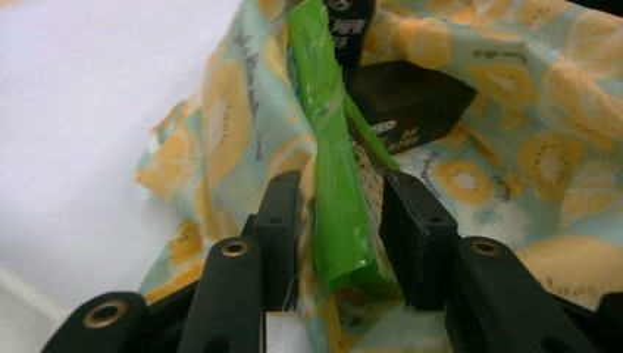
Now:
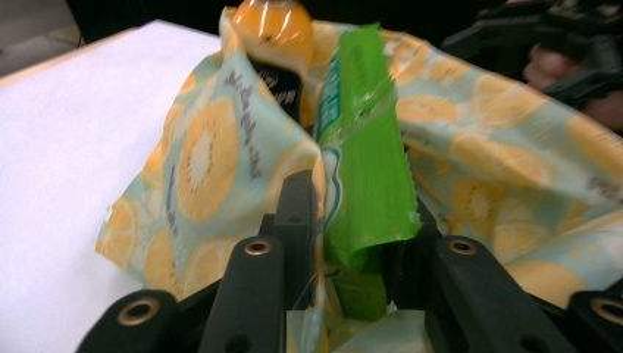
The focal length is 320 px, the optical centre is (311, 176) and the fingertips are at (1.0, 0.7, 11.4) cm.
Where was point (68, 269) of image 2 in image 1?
[108, 186]
